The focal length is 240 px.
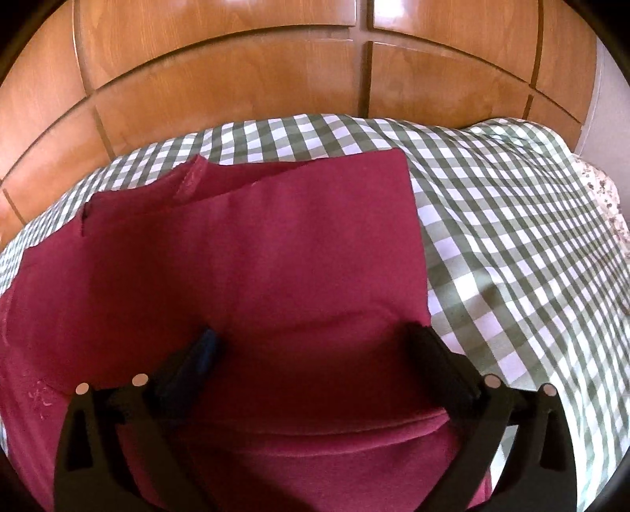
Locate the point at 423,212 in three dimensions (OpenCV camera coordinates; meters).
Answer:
(0.080, -0.037, 0.163)

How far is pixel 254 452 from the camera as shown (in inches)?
2.78

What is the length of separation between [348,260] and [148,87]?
354 mm

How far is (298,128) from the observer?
0.234 m

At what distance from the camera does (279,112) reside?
0.964 feet

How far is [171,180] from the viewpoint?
184 millimetres

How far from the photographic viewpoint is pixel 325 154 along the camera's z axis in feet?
0.688

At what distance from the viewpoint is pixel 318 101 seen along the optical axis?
290mm

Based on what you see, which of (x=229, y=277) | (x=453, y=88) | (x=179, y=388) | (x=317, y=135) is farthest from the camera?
(x=453, y=88)

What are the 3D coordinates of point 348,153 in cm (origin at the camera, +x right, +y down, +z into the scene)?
(3.2, -10.1, 20.6)

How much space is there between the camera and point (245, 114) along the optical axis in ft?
0.933

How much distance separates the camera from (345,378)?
8.9cm

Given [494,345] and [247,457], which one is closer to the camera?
[247,457]

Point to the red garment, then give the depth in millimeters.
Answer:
(252, 275), 114 millimeters

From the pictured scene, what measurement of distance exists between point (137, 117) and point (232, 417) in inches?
15.21

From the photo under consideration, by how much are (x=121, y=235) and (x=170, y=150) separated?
0.612 feet

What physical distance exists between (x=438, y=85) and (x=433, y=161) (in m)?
0.207

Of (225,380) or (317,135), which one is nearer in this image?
(225,380)
